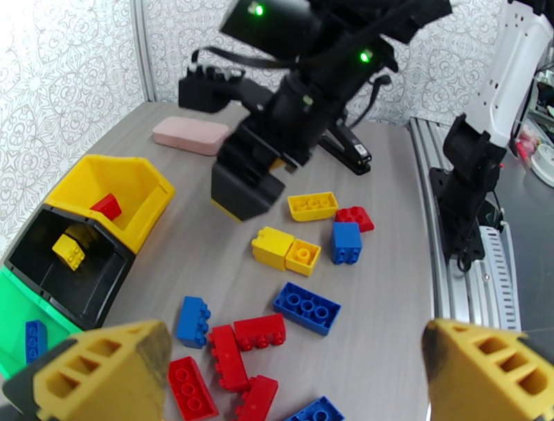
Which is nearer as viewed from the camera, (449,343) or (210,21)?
(449,343)

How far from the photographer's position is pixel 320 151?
1.693ft

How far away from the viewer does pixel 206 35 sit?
618 mm

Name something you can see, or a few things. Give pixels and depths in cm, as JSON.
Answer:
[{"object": "legos", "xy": [305, 307], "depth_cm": 29.0}]

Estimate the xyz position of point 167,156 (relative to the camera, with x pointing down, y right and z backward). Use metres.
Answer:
(-0.087, -0.233, -0.505)

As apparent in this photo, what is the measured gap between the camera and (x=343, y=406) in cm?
21.8

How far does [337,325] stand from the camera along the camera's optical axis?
286mm

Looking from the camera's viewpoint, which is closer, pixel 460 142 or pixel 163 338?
pixel 163 338

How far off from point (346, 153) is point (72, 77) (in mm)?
619

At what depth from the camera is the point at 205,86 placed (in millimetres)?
236

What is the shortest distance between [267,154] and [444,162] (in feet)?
1.409

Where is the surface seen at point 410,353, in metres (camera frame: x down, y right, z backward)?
(0.161, 0.128, -0.256)

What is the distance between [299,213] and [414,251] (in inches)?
6.43

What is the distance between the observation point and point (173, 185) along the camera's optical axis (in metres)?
0.444

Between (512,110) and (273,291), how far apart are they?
37.4cm

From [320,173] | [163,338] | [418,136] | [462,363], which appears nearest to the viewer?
[462,363]

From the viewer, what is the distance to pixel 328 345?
10.58 inches

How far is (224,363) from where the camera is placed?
22.4cm
